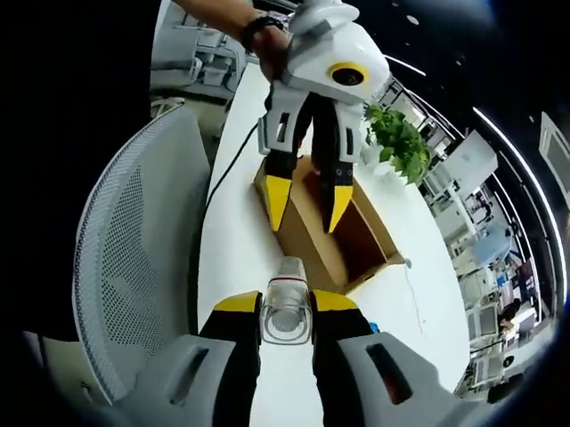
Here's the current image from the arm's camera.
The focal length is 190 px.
Prompt: what is distance of the spot at pixel (x=435, y=187) to the camera
Use a full sentence.
Response: Seen from the camera, the spot at pixel (x=435, y=187) lies at a depth of 2459 mm.

Prompt: Depth check: which is nearer the camera, the spot at pixel (x=158, y=243) or the spot at pixel (x=246, y=115)? Use a full sentence.
Response: Of the spot at pixel (x=158, y=243) and the spot at pixel (x=246, y=115), the shallower in depth is the spot at pixel (x=158, y=243).

Prompt: Between the spot at pixel (x=304, y=319) and the spot at pixel (x=289, y=125), what's closest to the camera? Use a full sentence.
Response: Between the spot at pixel (x=304, y=319) and the spot at pixel (x=289, y=125), the one closer to the camera is the spot at pixel (x=304, y=319).

Prompt: Give me the range from the camera to the spot at pixel (x=303, y=220). Use a full sentence.
Response: Seen from the camera, the spot at pixel (x=303, y=220) lies at a depth of 291 mm.

Prompt: Please estimate how far the spot at pixel (x=303, y=220) lies from the spot at pixel (x=435, y=187). Use a full sentence.
Response: The 3D distance between the spot at pixel (x=303, y=220) and the spot at pixel (x=435, y=187) comes to 3379 mm.

